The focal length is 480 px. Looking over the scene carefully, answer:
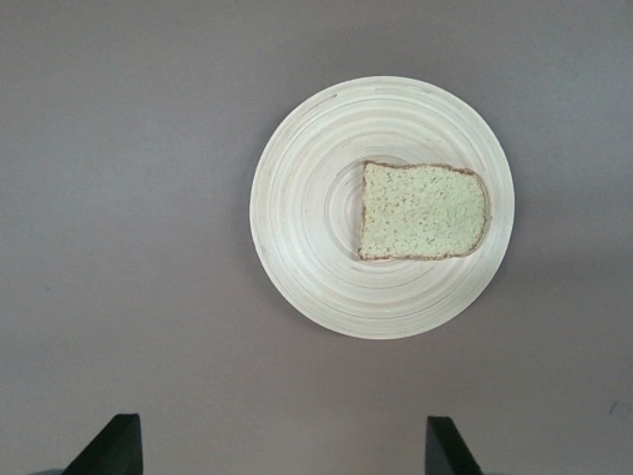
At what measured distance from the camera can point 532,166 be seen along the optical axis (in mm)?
585

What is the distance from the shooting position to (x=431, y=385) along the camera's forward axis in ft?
2.03

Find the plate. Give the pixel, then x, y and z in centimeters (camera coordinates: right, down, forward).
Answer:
[310,238], at (-0.7, 0.2, 58.7)

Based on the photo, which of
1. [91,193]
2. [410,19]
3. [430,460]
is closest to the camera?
[430,460]

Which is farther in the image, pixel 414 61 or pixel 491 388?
pixel 491 388

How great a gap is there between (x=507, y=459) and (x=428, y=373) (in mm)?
162

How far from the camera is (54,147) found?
1.983 feet

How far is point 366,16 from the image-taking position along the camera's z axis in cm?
57.4

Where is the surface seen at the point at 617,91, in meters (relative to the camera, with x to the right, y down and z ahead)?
(0.350, -0.169, 0.569)

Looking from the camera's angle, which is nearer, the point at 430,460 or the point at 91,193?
the point at 430,460

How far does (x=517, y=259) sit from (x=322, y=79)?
32.6 centimetres

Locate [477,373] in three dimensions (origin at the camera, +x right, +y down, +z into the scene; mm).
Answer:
(208, 176, 615)

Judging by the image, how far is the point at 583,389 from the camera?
0.61 meters

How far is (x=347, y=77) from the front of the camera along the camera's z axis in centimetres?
58.5

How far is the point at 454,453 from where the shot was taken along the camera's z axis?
12.2cm

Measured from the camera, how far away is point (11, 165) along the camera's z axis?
0.61 m

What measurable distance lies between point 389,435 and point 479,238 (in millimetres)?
287

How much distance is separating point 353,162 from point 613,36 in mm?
329
